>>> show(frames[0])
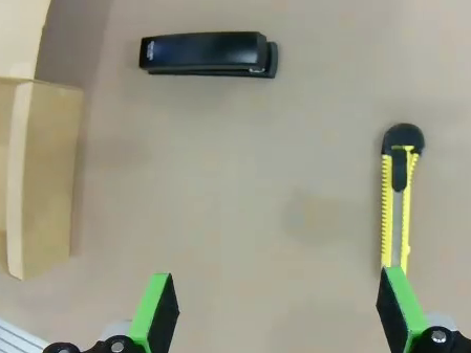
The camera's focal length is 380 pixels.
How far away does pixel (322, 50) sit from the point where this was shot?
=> 31.6cm.
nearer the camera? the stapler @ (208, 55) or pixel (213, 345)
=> The stapler @ (208, 55).
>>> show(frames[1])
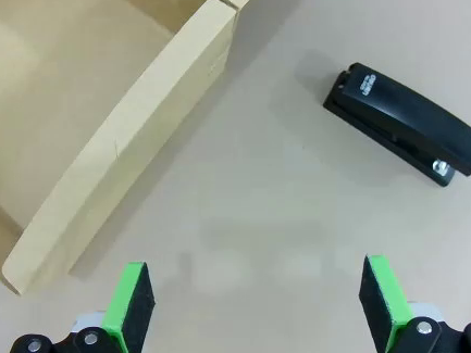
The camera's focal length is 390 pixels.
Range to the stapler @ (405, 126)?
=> 23.9cm.
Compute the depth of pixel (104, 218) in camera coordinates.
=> 24.5cm.
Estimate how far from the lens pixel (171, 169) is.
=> 26.0cm.
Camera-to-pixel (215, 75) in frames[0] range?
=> 33.2cm.
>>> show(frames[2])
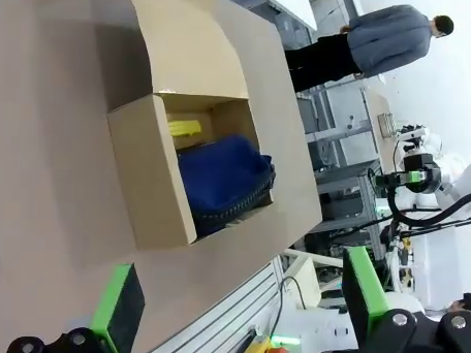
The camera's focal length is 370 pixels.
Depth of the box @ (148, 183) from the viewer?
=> 44.1cm.
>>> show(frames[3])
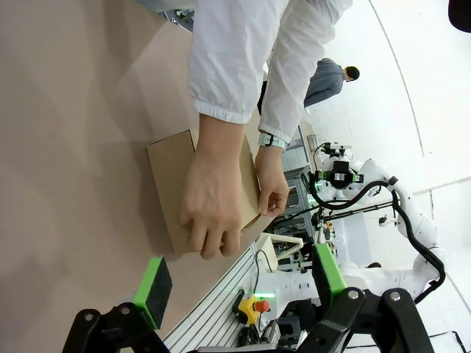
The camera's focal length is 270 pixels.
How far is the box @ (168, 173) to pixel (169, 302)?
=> 20.0cm.
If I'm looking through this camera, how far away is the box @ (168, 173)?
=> 40.0cm.
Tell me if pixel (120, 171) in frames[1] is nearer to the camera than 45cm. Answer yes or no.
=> Yes.
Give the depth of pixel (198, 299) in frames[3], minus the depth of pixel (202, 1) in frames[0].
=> 10.8cm.
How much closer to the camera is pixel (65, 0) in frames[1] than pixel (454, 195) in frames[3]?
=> 291.3cm.
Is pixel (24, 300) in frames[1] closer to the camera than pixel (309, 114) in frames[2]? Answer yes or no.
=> Yes.
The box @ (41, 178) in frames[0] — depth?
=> 32.0cm.
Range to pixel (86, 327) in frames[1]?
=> 9.9cm.
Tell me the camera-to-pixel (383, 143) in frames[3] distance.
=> 363.4cm.
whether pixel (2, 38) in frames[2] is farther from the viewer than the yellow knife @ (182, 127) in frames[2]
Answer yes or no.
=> No.
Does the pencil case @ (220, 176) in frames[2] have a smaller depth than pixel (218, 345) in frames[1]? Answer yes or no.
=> No.
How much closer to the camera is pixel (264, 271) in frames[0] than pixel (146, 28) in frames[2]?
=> 7.7cm.
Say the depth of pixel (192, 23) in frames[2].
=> 53.1cm.
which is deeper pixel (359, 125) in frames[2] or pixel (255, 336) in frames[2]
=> Pixel (359, 125) in frames[2].
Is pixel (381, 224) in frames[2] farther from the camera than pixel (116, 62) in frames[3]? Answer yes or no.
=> Yes.
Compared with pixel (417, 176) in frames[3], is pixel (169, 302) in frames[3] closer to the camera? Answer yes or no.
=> Yes.
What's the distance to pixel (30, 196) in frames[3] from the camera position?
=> 21.2cm.
